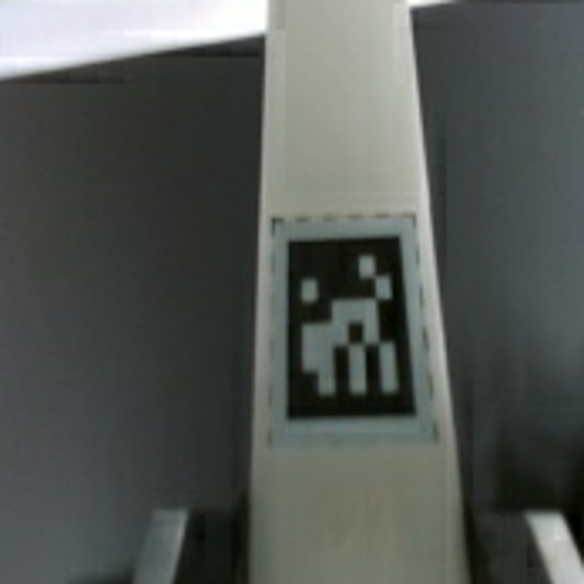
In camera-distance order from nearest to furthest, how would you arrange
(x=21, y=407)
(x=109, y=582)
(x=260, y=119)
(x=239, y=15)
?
1. (x=239, y=15)
2. (x=260, y=119)
3. (x=21, y=407)
4. (x=109, y=582)

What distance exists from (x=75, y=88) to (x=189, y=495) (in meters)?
0.215

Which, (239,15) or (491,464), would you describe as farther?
(491,464)

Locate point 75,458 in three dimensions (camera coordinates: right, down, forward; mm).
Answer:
(-159, 69, 403)

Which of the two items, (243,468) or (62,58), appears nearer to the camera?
(62,58)

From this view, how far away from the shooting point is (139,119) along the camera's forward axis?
0.919ft

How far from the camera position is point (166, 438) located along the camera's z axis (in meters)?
0.394

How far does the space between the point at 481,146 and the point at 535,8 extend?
0.049 m

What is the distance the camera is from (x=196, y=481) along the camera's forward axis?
1.369ft

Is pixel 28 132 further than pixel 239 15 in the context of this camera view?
Yes

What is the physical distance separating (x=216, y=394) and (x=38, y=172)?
0.139 m

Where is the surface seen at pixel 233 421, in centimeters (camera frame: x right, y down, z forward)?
(-4.2, 5.2, 38.6)

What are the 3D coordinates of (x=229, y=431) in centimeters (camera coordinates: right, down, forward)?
(-4.5, 5.7, 39.1)

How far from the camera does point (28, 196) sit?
0.988 ft

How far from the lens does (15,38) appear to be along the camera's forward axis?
225 millimetres

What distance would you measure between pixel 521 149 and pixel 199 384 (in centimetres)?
22.2

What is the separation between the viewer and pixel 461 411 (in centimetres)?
38.2

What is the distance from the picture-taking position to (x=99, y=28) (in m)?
0.224

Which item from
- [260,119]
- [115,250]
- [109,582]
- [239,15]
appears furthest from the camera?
[109,582]

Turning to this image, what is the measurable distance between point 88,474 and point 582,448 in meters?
0.377

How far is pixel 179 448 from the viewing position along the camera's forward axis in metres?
0.399

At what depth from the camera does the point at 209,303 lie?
1.103 feet

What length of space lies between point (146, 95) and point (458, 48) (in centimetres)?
15.9
